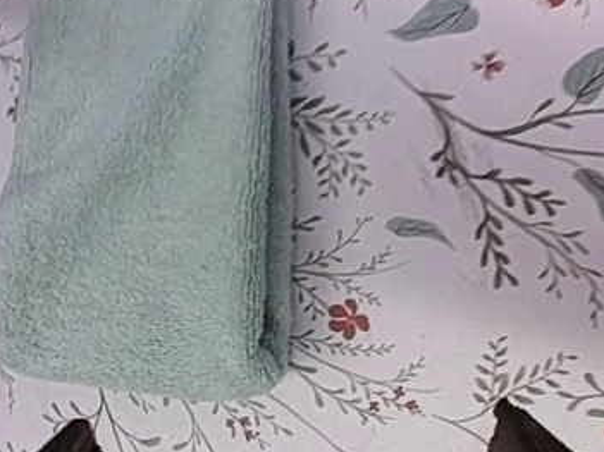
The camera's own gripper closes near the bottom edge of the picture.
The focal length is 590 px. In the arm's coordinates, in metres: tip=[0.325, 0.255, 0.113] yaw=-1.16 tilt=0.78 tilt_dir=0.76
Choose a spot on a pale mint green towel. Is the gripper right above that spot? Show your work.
Pale mint green towel: at (140, 265)
Where the gripper would land: (393, 382)
Offset right in the image: about -0.089 m
Offset up in the image: about 0.042 m
Image right, in the arm's axes = (cos(yaw), sin(yaw)) = (cos(-1.16), sin(-1.16)) = (0.399, -0.917)
Image up, in the arm's axes = (-sin(yaw), cos(yaw)) = (0.917, 0.399)
Move = offset right * image right + offset up * image up = -0.089 * (0.399, -0.917) + 0.042 * (0.917, 0.399) = (0.003, 0.098) m
New position = tip + move = (0.325, 0.255) + (0.003, 0.098) = (0.328, 0.353) m
Length of the move = sqrt(0.003^2 + 0.098^2) = 0.098 m
Lined up (within 0.02 m)? 0.098 >= 0.02, so no
